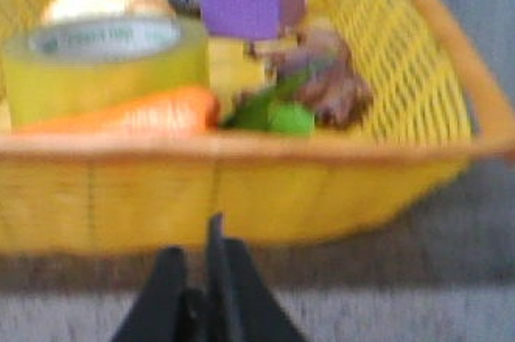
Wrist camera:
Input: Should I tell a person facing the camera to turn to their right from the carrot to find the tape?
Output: yes
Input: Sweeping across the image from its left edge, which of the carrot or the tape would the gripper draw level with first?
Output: the tape
